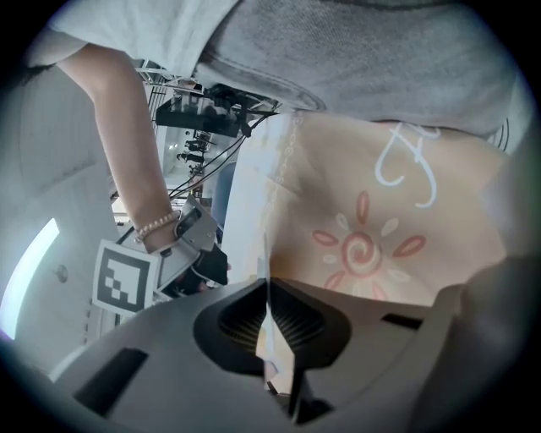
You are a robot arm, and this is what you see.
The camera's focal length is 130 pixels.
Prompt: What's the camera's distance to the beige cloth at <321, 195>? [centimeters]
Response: Approx. 14.2 centimeters.

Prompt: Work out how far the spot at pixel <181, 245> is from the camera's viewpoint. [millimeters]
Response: Approx. 125 millimeters.

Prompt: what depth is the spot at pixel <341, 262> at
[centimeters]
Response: Approx. 11.9 centimeters.

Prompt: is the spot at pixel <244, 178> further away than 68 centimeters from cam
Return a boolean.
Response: False

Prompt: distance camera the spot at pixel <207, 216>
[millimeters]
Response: Approx. 159 millimeters.

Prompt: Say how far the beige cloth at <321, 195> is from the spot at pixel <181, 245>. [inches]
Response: Approx. 6.7 inches.

